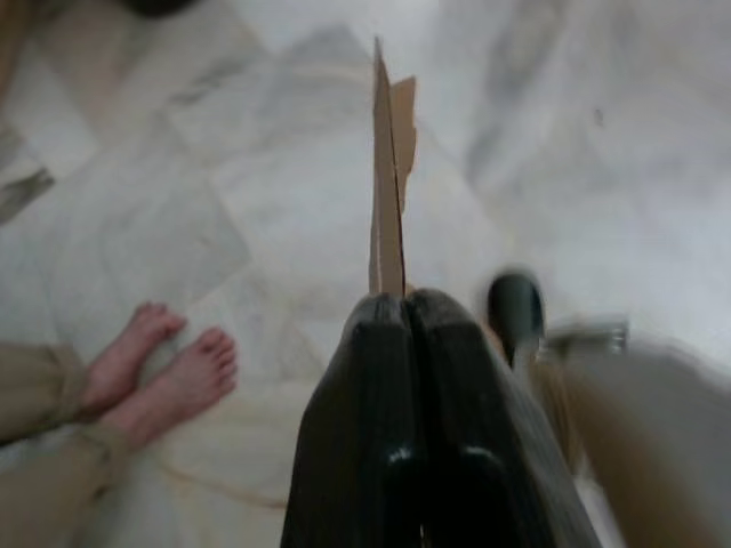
Question: Give the 3D distance separating the spot at (540,168) and the spot at (179,315). Measure in millimetres.
Answer: Around 603 millimetres.

Question: Please report the distance between the lens and the spot at (540,168). Measure in millimetres.
Answer: Around 640 millimetres.

Question: How far is the spot at (546,298) from where the picture was taken? Measure in millimetres.
Answer: Around 617 millimetres.

Question: Could you figure out which of the spot at (668,319) and the spot at (298,285) is farther away?
Answer: The spot at (298,285).

Question: what is distance of the spot at (213,235) to the camera
Measure in millimetres.
Answer: Around 764 millimetres.

Question: Estimate the true distance between the spot at (546,298) and the spot at (298,285). Measure in millimetres.
Answer: Around 356 millimetres.

Question: Estimate how far from the lens the spot at (179,315) is. Measure in millimetres.
Answer: Around 756 millimetres.

Question: Tell me the distance from the viewpoint to the spot at (262,59). Measure in millimetres.
Answer: Around 817 millimetres.

